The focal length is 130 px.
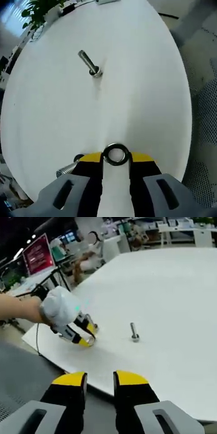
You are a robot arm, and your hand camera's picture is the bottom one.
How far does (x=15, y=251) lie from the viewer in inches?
139.21

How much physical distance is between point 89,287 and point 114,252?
331.2 cm

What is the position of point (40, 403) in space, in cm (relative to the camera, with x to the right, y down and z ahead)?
(-3.7, 4.7, 5.9)

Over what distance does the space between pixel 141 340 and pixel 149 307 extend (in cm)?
14.6

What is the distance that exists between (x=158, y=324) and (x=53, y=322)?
0.281 m

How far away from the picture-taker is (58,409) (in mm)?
58

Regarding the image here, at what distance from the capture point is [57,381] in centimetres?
8.8

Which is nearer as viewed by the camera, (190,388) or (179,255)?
(190,388)

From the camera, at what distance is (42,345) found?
1.540 ft

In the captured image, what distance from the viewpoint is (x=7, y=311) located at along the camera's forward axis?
0.778 feet

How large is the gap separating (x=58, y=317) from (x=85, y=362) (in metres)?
0.162

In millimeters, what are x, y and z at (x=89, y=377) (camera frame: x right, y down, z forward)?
(-45, 129, 309)

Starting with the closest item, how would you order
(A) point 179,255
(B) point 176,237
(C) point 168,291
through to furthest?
(C) point 168,291 < (A) point 179,255 < (B) point 176,237

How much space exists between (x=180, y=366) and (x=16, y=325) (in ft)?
11.992

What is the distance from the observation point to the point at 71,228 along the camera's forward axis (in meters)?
4.108

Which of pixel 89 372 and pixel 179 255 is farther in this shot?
pixel 179 255

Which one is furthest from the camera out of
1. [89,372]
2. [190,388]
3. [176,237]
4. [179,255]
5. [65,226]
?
[65,226]

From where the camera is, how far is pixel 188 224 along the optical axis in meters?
1.938

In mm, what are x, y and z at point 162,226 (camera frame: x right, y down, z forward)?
(1281, -2130, 2112)

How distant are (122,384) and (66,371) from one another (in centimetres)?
29.7

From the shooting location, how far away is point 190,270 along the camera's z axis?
0.537 m

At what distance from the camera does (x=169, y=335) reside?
32.4cm
